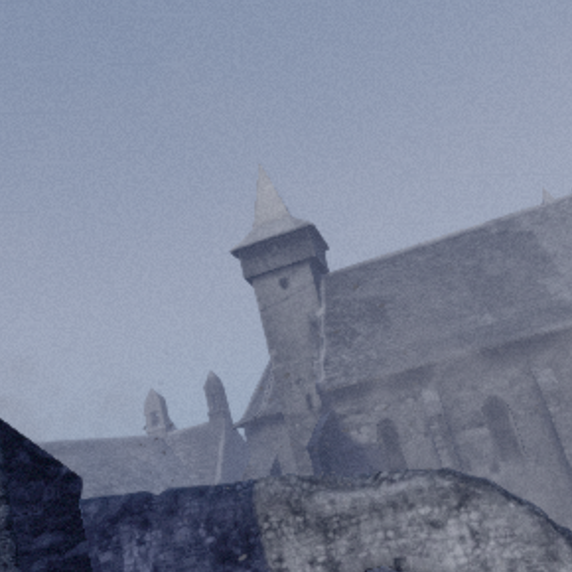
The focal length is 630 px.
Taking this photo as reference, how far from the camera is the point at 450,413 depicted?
25.9m

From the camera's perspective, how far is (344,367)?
27.7 metres

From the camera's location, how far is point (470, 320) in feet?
89.2

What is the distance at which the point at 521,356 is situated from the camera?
84.3 feet

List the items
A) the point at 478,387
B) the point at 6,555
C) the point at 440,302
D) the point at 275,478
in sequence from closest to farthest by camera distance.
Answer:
the point at 6,555 < the point at 275,478 < the point at 478,387 < the point at 440,302

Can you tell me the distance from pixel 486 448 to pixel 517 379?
9.86ft

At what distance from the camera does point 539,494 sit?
80.3 feet

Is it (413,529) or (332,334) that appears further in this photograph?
(332,334)

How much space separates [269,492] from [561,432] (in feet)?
59.8

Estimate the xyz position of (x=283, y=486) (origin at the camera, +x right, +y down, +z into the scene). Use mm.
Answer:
(-66, 2902, 8931)

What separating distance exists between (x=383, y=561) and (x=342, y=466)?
61.2ft

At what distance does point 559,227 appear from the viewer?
2933cm

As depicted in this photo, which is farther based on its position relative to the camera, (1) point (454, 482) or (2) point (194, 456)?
(2) point (194, 456)

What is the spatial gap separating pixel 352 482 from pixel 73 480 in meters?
3.89

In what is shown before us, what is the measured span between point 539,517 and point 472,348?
735 inches

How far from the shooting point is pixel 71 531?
6.83 meters

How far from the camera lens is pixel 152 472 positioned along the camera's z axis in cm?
4283

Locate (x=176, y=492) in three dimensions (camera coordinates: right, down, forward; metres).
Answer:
(-1.69, 3.18, 9.39)

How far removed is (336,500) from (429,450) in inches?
724

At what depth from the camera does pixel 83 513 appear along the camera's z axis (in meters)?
9.72

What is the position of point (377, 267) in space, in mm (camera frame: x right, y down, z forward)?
(4435, -807, 31825)

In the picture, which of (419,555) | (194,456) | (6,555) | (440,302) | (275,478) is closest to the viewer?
(6,555)
